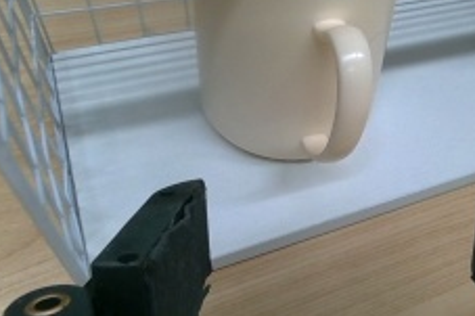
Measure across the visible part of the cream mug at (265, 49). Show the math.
Actual size ≈ 7.5 cm
Edges: (197, 49), (383, 49)
Apparent size = 383 − 197 = 186 px
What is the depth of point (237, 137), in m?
0.203
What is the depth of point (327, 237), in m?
0.209
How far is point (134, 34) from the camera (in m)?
0.283
